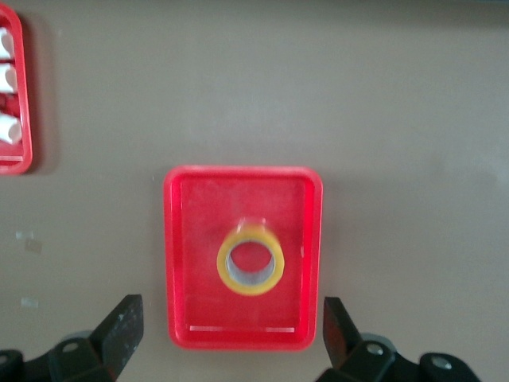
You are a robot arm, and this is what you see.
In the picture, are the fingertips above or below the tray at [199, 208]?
Below.
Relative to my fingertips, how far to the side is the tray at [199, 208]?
Left 8.7 cm.
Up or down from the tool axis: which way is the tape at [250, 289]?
Down.
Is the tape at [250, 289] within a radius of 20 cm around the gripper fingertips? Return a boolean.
False
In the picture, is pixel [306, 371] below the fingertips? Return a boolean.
True.
